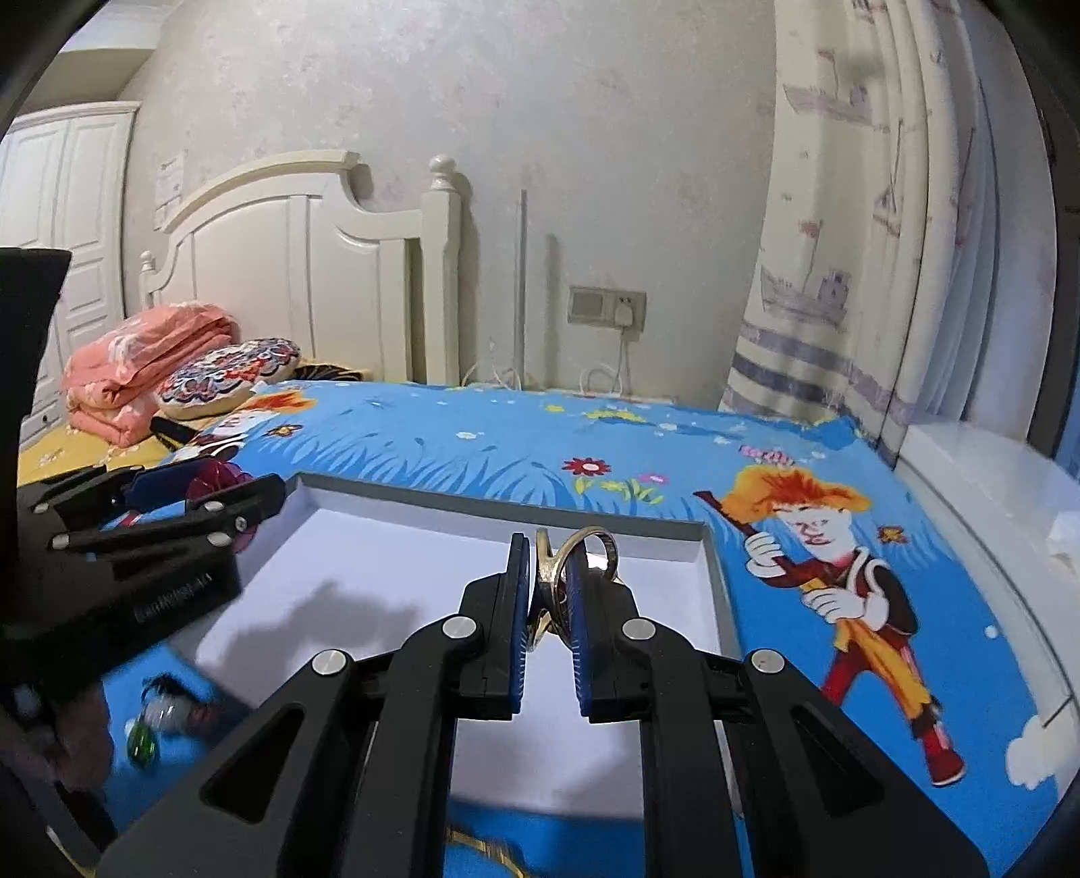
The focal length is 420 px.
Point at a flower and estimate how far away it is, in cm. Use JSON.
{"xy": [579, 465], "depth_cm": 36.4}
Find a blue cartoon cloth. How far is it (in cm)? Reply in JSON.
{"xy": [796, 504], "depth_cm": 31.2}
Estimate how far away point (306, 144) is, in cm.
81.3
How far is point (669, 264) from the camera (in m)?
0.83
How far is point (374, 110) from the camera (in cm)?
75.4
